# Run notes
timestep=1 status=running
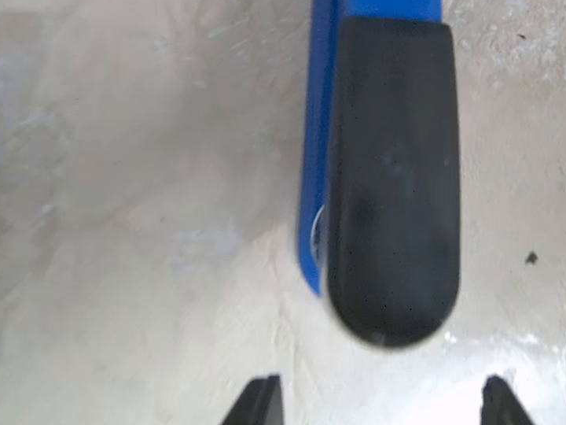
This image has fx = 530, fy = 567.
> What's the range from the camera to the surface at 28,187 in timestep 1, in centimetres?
About 17.2 centimetres.
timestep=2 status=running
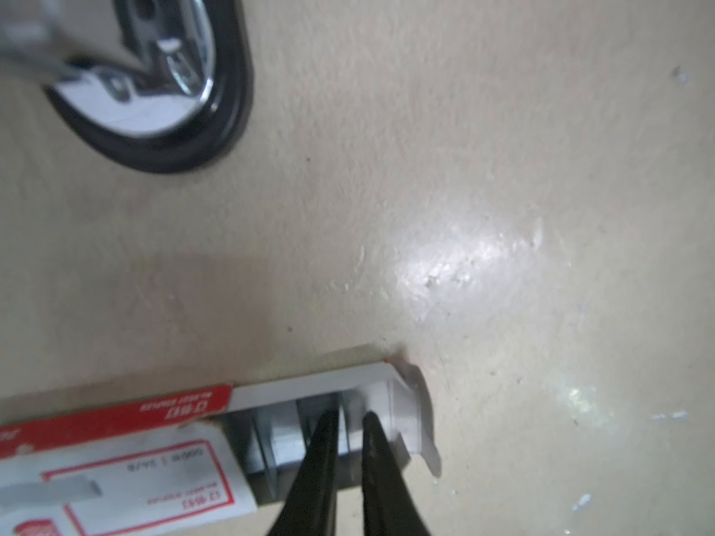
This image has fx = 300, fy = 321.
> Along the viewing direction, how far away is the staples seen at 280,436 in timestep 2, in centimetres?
About 8.8 centimetres.
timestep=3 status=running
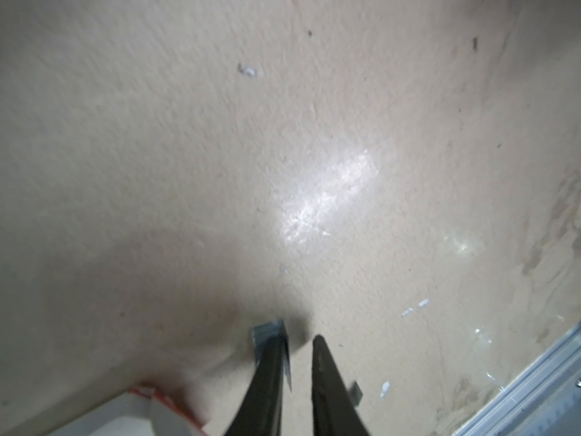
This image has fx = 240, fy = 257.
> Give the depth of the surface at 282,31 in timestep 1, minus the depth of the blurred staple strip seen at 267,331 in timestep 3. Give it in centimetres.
6.8 centimetres.
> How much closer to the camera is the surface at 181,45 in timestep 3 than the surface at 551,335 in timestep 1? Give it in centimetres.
11.6 centimetres.
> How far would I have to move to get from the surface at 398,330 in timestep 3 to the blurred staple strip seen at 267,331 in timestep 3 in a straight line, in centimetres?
About 6.7 centimetres.
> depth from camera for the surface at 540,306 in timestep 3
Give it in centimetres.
About 15.4 centimetres.
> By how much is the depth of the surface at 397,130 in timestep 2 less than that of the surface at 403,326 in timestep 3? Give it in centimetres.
5.1 centimetres.
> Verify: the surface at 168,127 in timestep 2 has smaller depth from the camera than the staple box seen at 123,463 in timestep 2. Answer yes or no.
Yes.
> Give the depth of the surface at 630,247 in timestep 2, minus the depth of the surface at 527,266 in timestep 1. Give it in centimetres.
-8.0 centimetres.
